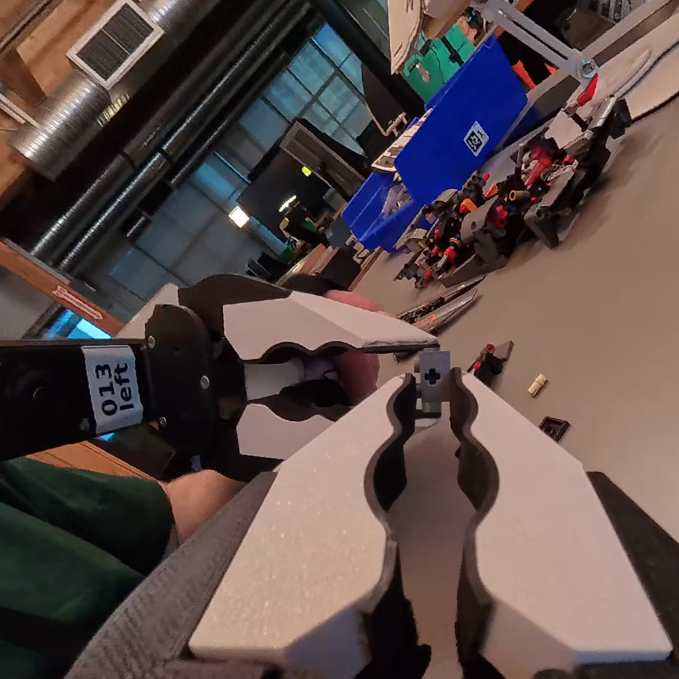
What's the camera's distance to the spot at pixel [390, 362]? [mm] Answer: 474 millimetres.
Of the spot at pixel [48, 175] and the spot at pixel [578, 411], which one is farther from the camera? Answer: The spot at pixel [48, 175].
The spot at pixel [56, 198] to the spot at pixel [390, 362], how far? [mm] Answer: 6079 millimetres.
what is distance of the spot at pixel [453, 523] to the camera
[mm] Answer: 231 millimetres.
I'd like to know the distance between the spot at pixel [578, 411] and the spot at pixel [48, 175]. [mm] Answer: 5456 millimetres.
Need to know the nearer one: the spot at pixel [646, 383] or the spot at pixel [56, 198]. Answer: The spot at pixel [646, 383].
